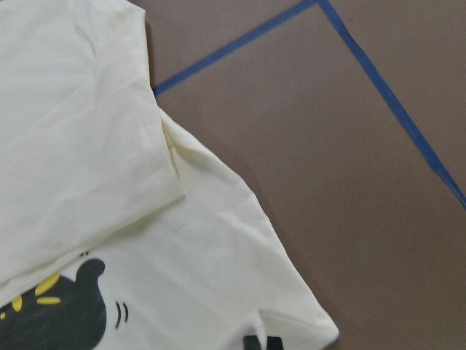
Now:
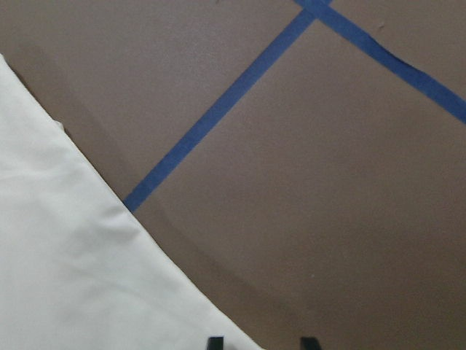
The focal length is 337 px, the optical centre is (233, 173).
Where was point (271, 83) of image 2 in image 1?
[279, 32]
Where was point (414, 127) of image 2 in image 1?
[347, 78]
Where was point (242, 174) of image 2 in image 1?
[245, 77]
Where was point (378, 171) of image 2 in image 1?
[318, 96]
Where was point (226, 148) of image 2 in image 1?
[242, 60]
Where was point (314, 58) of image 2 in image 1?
[308, 25]
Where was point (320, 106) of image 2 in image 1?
[302, 52]
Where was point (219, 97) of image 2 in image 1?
[247, 31]
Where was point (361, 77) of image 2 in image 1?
[329, 44]
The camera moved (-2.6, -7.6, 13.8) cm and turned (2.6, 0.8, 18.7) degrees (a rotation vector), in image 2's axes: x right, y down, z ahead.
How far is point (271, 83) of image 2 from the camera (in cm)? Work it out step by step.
Match in image 1: (279, 32)
Lens distortion: small
Without the rotation = (279, 32) rotated by (-2.6, -0.8, -18.7) degrees = (229, 43)
Shift in x = 229 - 271 = -42 px
Pixels from centre = 229 - 233 = -4 px
Depth = (focal length * move right - pixels from centre * move ahead) / shift = (337 * (-2.6) - (-4) * 13.8) / (-42) = (-876.2 - (-55.2)) / (-42) = -821 / (-42) = 19.5 cm
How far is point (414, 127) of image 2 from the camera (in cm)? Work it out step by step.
Match in image 1: (347, 78)
Lens distortion: small
Without the rotation = (347, 78) rotated by (-2.6, -0.8, -18.7) degrees = (307, 64)
Shift in x = 307 - 414 = -107 px
Pixels from centre = 307 - 233 = 74 px
Depth = (focal length * move right - pixels from centre * move ahead) / shift = (337 * (-2.6) - 74 * 13.8) / (-107) = (-876.2 - 1021.2) / (-107) = -1897.4 / (-107) = 17.7 cm
